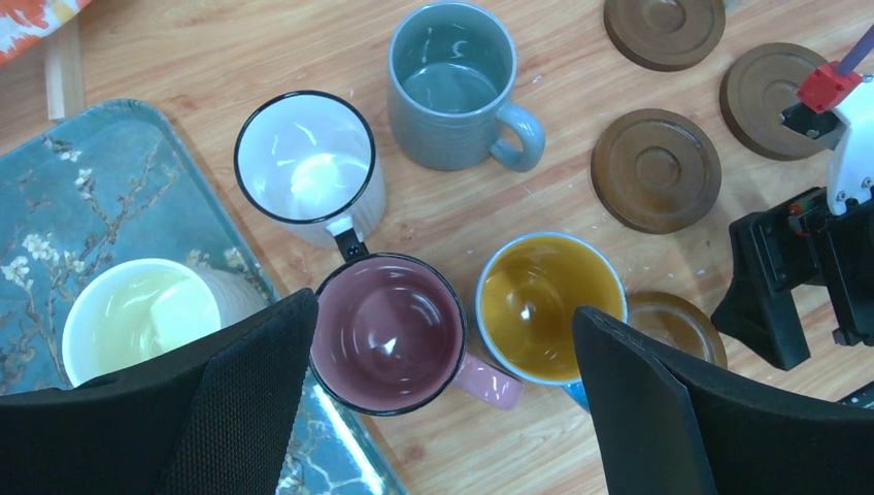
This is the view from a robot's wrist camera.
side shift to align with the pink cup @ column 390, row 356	left 4.3 cm
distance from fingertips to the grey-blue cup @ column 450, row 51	28.5 cm
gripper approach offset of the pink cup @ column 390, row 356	7.6 cm
